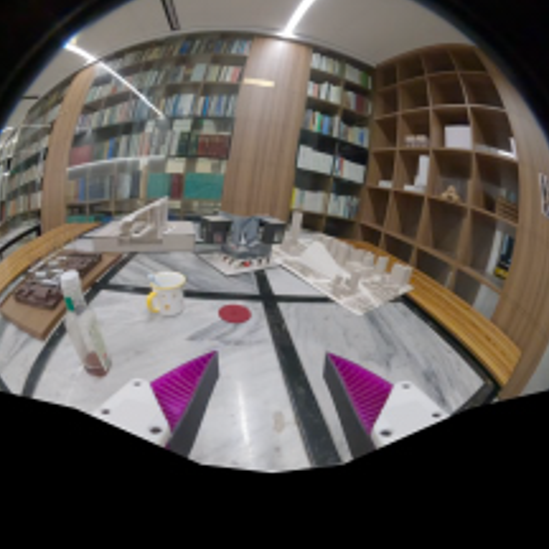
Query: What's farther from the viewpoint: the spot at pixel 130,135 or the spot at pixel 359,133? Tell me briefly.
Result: The spot at pixel 359,133 is further.
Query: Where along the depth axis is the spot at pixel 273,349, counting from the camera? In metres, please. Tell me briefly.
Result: It's about 0.49 m away.
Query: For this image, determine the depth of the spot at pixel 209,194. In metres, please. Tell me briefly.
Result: Close to 2.24 m.
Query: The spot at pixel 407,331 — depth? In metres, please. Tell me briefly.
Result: Approximately 0.61 m.
